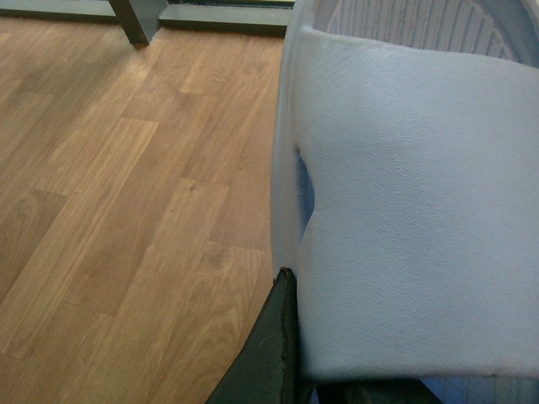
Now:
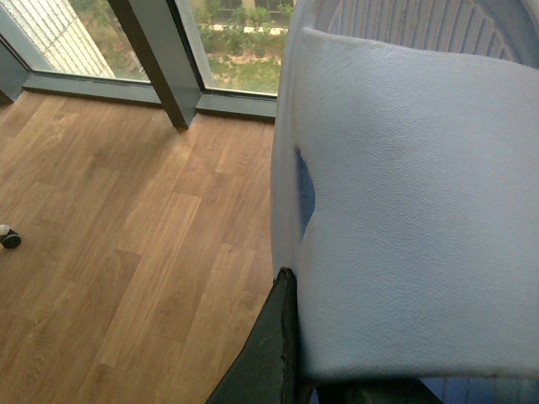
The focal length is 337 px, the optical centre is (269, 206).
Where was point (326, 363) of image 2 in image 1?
on the gripper
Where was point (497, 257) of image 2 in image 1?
moved
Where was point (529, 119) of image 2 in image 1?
moved
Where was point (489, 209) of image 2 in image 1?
moved
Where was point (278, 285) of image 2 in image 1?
on the gripper
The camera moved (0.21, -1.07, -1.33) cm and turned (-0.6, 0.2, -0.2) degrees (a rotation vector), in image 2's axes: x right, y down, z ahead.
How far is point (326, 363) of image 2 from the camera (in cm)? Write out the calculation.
In image 1: it moves with the camera, so can't triangulate
Estimated depth ≈ 6.1 cm
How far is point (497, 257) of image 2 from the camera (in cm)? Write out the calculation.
In image 1: it moved, so can't triangulate
Estimated depth ≈ 6.1 cm
